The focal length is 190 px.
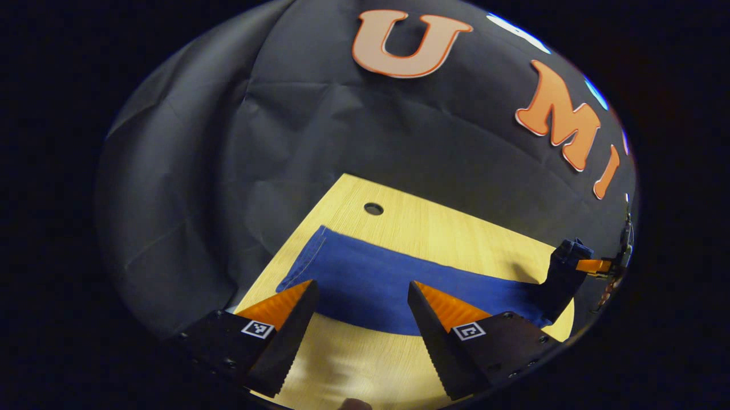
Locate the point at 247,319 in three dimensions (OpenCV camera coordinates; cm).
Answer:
(-6.4, 6.8, 6.7)

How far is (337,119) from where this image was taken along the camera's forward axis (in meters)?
0.497

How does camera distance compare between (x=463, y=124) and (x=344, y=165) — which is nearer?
(x=463, y=124)

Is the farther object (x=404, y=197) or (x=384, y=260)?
(x=404, y=197)

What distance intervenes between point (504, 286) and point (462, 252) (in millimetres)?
181

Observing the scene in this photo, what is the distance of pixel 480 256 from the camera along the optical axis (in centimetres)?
44.6

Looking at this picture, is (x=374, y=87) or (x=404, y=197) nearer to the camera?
(x=374, y=87)

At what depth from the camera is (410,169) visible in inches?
21.96

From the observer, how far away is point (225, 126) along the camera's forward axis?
0.388m

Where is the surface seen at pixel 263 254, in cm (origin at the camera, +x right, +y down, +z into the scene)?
(-48.6, 24.7, 76.5)

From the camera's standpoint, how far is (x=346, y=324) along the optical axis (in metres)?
0.245

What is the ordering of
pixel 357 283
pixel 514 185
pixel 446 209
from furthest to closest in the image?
pixel 446 209 > pixel 514 185 > pixel 357 283

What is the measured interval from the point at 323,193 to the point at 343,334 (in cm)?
57.4

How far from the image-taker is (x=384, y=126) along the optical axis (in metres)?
0.478

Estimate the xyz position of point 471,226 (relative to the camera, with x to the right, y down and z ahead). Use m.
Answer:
(0.377, 0.070, 0.561)

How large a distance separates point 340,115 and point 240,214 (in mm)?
563

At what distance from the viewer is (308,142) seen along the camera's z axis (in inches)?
22.01

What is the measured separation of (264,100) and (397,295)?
2.359 feet

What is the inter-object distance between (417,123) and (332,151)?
29.7 centimetres

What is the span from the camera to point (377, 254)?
388 mm

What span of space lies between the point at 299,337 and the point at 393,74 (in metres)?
0.545

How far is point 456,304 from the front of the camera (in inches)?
3.88

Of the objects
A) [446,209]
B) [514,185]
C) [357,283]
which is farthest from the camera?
[446,209]
